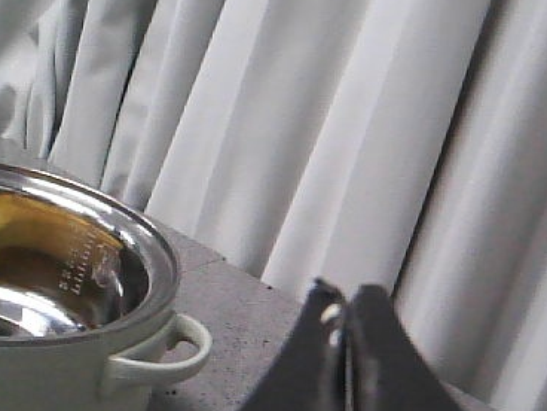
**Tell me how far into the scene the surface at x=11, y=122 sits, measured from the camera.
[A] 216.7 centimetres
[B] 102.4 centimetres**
B

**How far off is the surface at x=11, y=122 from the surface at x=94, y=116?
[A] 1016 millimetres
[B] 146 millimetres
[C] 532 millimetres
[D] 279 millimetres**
B

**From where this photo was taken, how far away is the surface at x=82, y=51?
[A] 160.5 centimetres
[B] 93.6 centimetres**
B

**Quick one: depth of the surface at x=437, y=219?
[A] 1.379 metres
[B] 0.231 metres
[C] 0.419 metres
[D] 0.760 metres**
D

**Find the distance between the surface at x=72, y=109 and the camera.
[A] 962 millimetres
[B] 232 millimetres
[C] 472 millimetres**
A

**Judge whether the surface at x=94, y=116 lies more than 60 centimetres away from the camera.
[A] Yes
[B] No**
A

